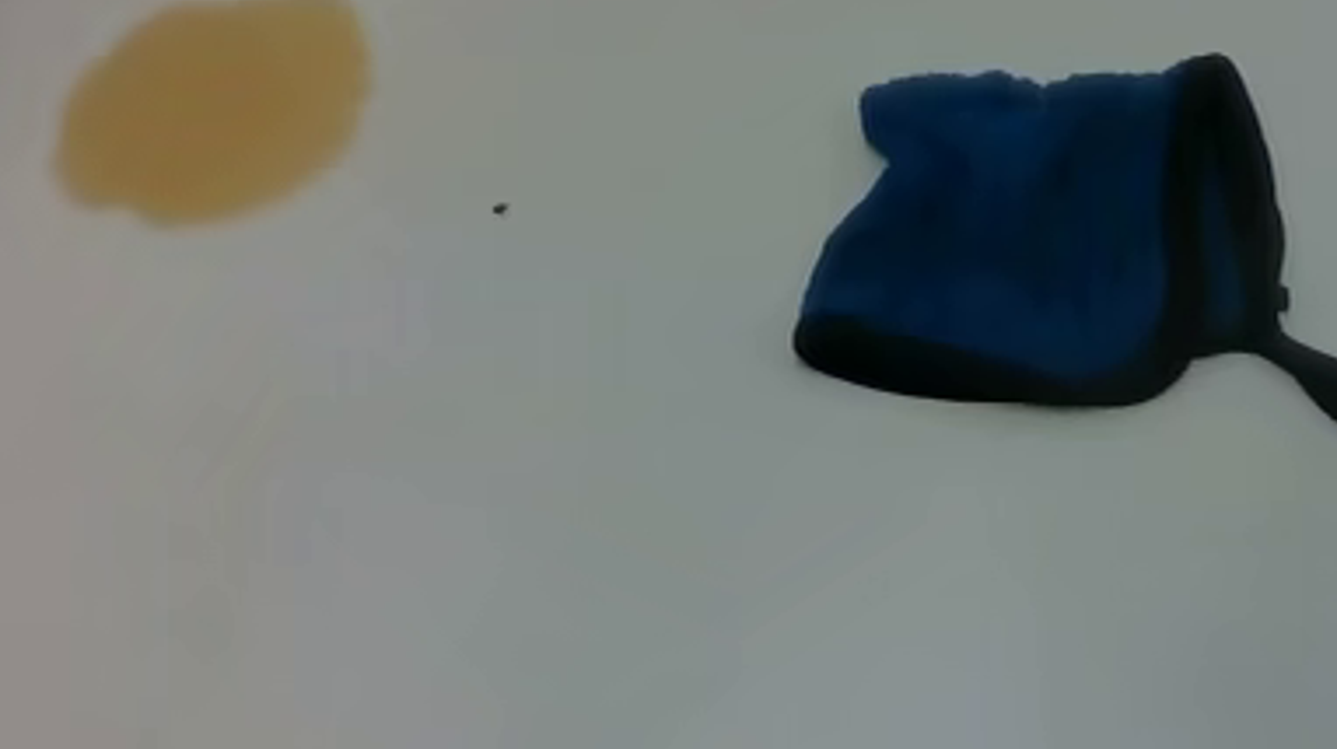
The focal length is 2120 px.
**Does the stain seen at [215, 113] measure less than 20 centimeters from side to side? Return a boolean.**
True

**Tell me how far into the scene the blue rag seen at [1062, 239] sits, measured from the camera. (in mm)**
Estimated at 580 millimeters.

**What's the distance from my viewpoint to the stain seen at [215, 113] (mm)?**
Depth: 612 millimeters.

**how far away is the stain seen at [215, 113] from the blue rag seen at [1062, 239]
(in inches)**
About 9.7 inches, straight-line.

